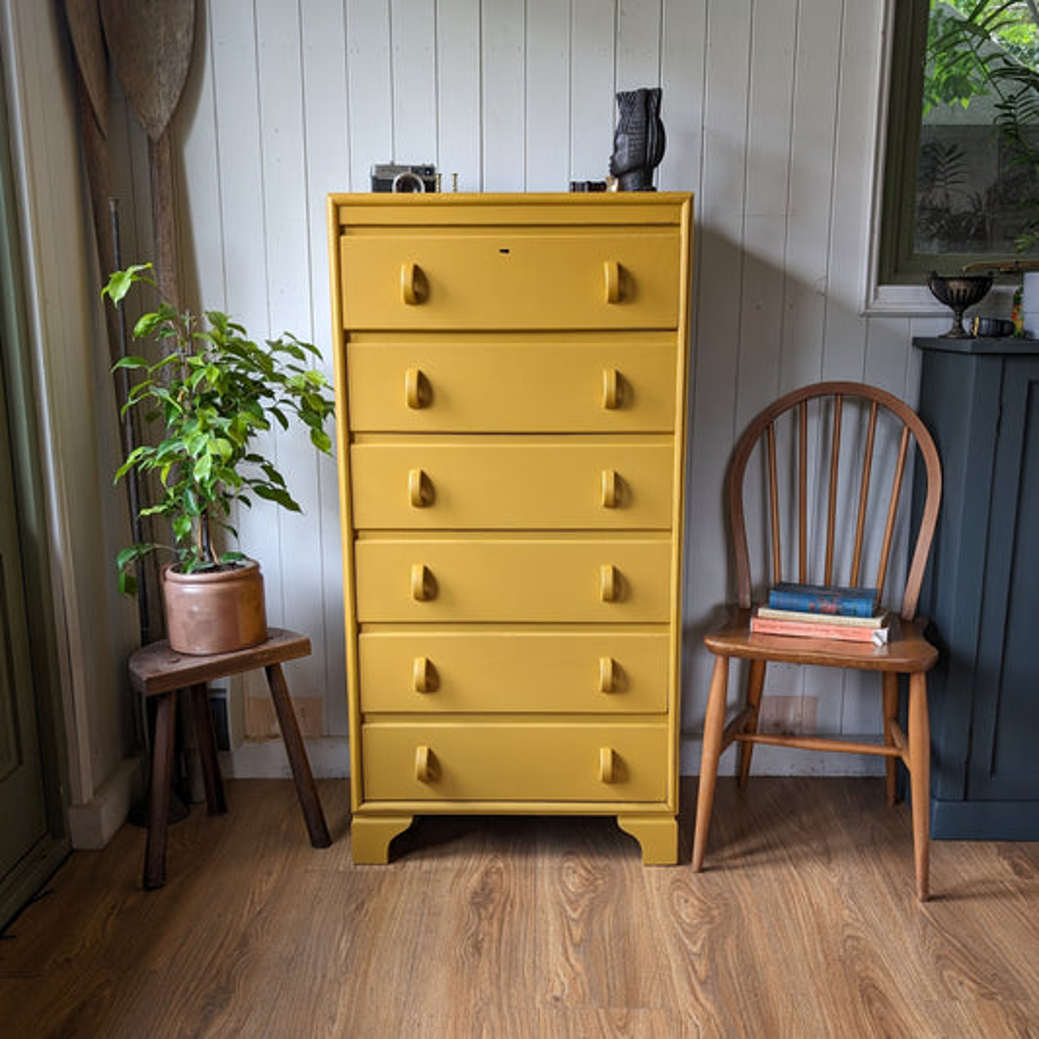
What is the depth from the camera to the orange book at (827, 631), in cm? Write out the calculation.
Edges: (750, 627), (887, 636)
Actual span across the line of sight ≈ 29.3 cm
Span in pixels = √((887 − 750)² + (636 − 627)²) = 137 px
Focal length ≈ 990 px
Depth = focal length × actual span ÷ span in pixels = 990 × 29.3 ÷ 137 = 211.7 cm
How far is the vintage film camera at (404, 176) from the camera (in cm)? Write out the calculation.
Edges: (370, 177), (439, 178)
Actual span across the line of sight ≈ 14.5 cm
Span in pixels = √((439 − 370)² + (178 − 177)²) = 69 px
Depth = focal length × actual span ÷ span in pixels = 990 × 14.5 ÷ 69 = 208.0 cm
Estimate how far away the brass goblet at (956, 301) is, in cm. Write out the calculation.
Edges: (927, 284), (992, 284)
Actual span across the line of sight ≈ 14.3 cm
Span in pixels = 992 − 927 = 65 px
Depth = focal length × actual span ÷ span in pixels = 990 × 14.3 ÷ 65 = 217.8 cm
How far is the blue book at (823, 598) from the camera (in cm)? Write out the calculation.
Edges: (767, 597), (879, 605)
Actual span across the line of sight ≈ 24.3 cm
Span in pixels = √((879 − 767)² + (605 − 597)²) = 112 px
Depth = focal length × actual span ÷ span in pixels = 990 × 24.3 ÷ 112 = 214.8 cm
